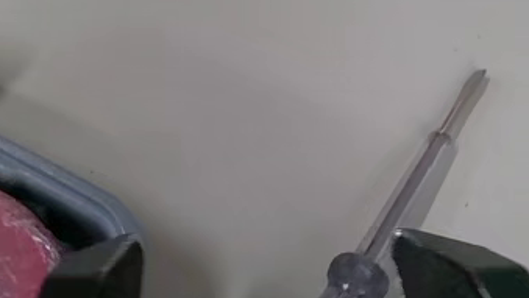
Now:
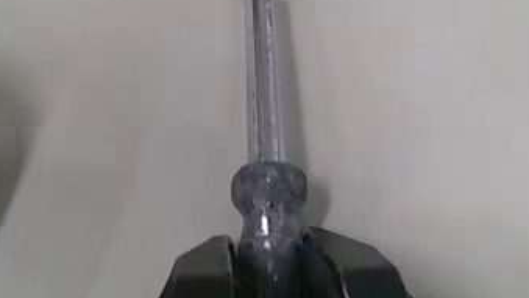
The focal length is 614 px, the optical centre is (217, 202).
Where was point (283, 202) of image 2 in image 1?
moved
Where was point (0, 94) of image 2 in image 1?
[195, 263]
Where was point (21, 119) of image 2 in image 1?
[212, 289]
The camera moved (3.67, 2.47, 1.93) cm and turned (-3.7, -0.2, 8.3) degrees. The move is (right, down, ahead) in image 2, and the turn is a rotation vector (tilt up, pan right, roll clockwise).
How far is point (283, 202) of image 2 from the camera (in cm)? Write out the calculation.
Same point in image 1: it moved, so can't triangulate
Depth ~ 9.7 cm
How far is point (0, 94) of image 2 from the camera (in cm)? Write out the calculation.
Same point in image 1: (195, 263)
Lens distortion: small
With the camera's turn undone = (195, 263) rotated by (3.7, 0.2, -8.3) degrees = (203, 226)
Disparity in x = 203 - 0 = 203 px
Pixels from centre = 203 - 217 = -14 px
Depth = (focal length * move right - pixels from centre * move ahead) / disparity = (614 * 3.67 - (-14) * 1.93) / 203 = (2253.38 - (-27.02)) / 203 = 2280.4 / 203 = 11.2 cm
